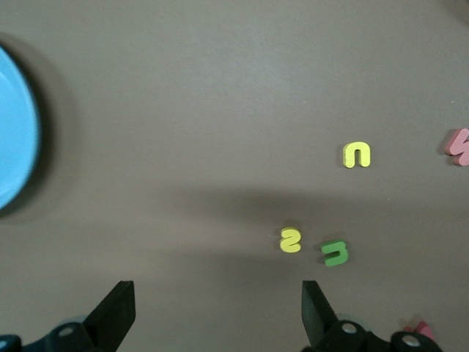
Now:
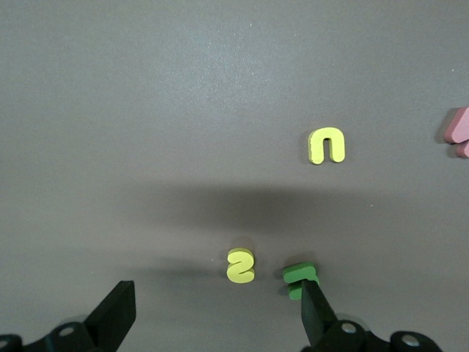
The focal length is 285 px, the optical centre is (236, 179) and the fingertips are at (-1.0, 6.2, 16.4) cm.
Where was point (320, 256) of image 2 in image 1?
[349, 235]
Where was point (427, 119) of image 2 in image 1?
[432, 136]
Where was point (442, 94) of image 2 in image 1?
[443, 118]
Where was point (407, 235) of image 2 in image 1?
[415, 223]
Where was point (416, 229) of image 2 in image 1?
[422, 219]
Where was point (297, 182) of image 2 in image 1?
[334, 181]
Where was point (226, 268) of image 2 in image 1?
[280, 241]
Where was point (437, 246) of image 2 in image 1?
[437, 233]
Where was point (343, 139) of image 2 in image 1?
[369, 150]
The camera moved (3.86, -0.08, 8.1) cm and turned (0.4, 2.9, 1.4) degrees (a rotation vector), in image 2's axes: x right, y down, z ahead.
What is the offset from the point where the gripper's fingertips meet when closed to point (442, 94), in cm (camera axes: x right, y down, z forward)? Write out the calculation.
Match in image 1: (443, 118)
Lens distortion: small, but the shift is too small to rely on once the turn is undone
Estimated depth ≈ 19.2 cm
Right of the camera = (x − centre x) × depth / focal length = (442 − 236) × 19.2 / 285 = 13.9 cm
Down from the camera = (y − centre y) × depth / focal length = (94 − 179) × 19.2 / 285 = -5.7 cm
Offset = (right, down, depth) − fingertips = (13.9, -5.7, 19.2) − (-1.0, 6.2, 16.4) = (14.9, -11.9, 2.8) cm
Would closing now pinch that exact spot? no
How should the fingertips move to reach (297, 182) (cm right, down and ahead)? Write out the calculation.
Match in image 1: (334, 181)
Lens distortion: small
Corrected for the turn = (334, 181) rotated by (-0.4, -2.9, -1.4) degrees = (318, 181)
Shift in x = 318 − 297 = 21 px
Pixels from centre = 318 − 236 = 82 px
Depth = (focal length × move right − pixels from centre × move ahead) / shift = (285 × 3.86 − 82 × 8.1) / 21 = (1100.1 − 664.2) / 21 = 435.9 / 21 = 20.8 cm
Right of the camera = (x − centre x) × depth / focal length = (297 − 236) × 20.8 / 285 = 4.5 cm
Down from the camera = (y − centre y) × depth / focal length = (182 − 179) × 20.8 / 285 = 0.2 cm
Offset = (right, down, depth) − fingertips = (4.5, 0.2, 20.8) − (-1.0, 6.2, 16.4) = (5.5, -6.0, 4.4) cm
Would closing now pinch that exact spot? no
